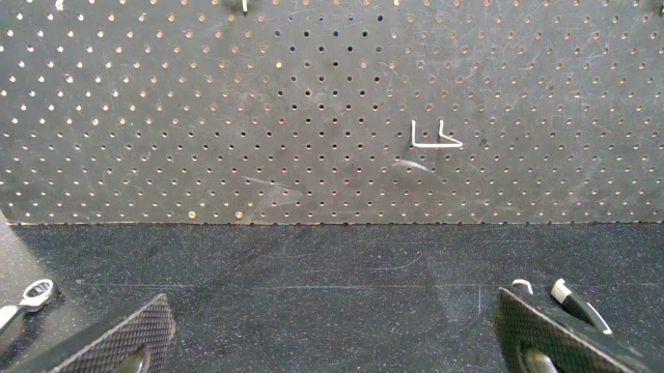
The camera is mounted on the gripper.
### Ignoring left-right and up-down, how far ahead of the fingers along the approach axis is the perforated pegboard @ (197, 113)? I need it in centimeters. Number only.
24.1

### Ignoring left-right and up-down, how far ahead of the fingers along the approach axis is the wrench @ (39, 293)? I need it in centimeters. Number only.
12.4

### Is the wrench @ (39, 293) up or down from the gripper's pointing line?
down

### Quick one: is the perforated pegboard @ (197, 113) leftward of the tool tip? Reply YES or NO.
YES

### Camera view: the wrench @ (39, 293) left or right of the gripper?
left

